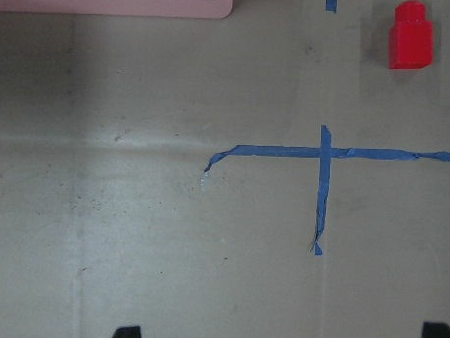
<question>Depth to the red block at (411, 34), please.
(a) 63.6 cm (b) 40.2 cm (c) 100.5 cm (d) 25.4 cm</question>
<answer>(b)</answer>
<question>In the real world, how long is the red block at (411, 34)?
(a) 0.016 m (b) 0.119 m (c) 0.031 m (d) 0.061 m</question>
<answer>(d)</answer>
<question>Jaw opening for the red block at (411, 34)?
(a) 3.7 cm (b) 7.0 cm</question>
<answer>(a)</answer>
